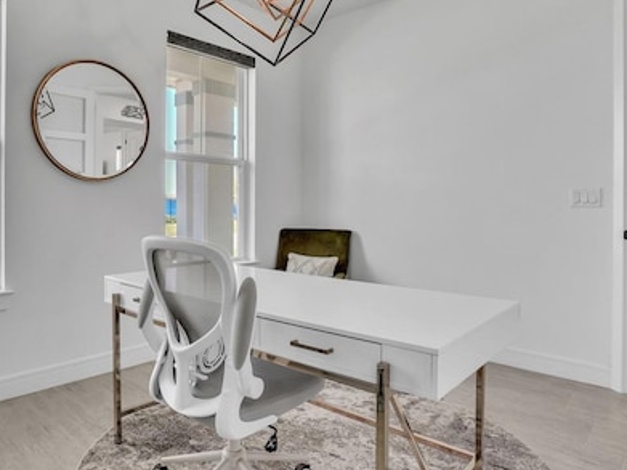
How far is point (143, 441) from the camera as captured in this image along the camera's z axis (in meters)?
2.22

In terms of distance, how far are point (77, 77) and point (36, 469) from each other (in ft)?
7.02

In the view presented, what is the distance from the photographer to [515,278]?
338 centimetres

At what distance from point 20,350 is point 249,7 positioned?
121 inches

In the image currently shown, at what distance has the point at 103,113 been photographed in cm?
296

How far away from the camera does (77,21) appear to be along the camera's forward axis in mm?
2802

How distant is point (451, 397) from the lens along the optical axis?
2.87 metres

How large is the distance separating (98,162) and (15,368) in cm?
129

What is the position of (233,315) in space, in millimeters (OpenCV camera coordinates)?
(-240, 233, 1417)

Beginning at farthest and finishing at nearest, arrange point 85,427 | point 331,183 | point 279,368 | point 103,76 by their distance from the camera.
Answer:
1. point 331,183
2. point 103,76
3. point 85,427
4. point 279,368

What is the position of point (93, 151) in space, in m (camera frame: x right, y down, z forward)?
(-1.40, -0.53, 2.92)

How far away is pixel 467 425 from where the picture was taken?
2.52 meters

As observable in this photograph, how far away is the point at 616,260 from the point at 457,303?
1762 mm

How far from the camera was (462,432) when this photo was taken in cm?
245

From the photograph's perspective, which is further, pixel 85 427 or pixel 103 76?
pixel 103 76

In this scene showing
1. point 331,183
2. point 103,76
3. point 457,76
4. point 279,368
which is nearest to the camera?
point 279,368

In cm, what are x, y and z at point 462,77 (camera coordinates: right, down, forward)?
(106, -114, 349)

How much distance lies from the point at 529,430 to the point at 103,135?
2.91 meters

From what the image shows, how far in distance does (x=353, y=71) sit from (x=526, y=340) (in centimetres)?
246

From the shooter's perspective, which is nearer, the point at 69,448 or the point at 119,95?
the point at 69,448

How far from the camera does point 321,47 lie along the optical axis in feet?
14.0

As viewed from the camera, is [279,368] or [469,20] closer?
[279,368]

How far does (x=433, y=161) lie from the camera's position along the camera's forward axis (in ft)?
12.0
